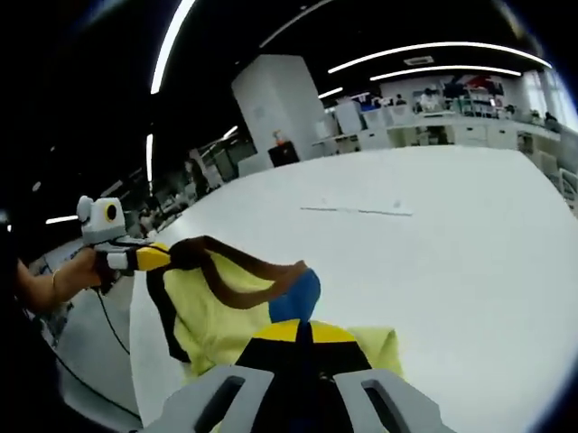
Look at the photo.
Q: Less than 130 cm between the lens and pixel (446, 131)? Yes or no?
A: no
Q: Let me know how far beyond pixel (448, 302) pixel (378, 85) sits along the viewing direction. Report lengths in centimeters.
A: 455 cm
Q: Which one is deeper in the image, pixel (330, 135) or pixel (336, 148)?
A: pixel (336, 148)
Q: Pixel (293, 112) vs pixel (349, 208): is the first one farther from the camera? Yes or no?
A: yes
